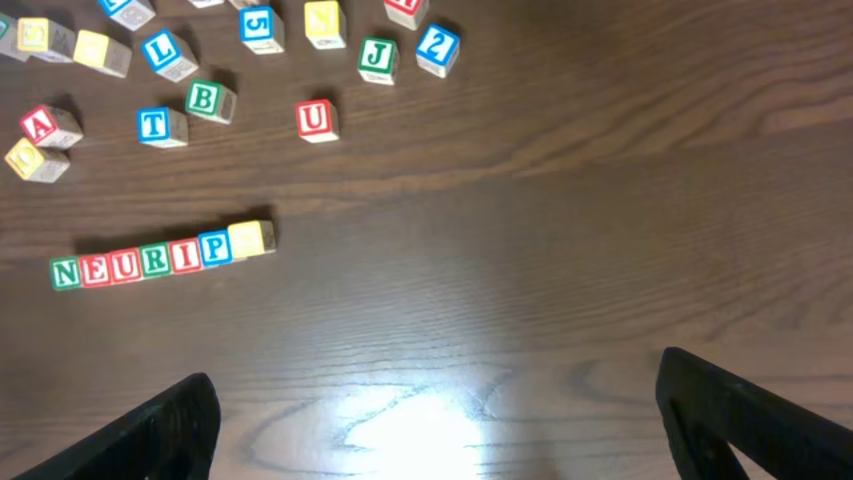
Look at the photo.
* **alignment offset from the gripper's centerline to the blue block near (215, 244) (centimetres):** 19 left, 10 down
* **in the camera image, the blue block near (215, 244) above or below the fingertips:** above
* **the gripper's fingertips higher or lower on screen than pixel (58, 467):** higher
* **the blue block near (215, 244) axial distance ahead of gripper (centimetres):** 28
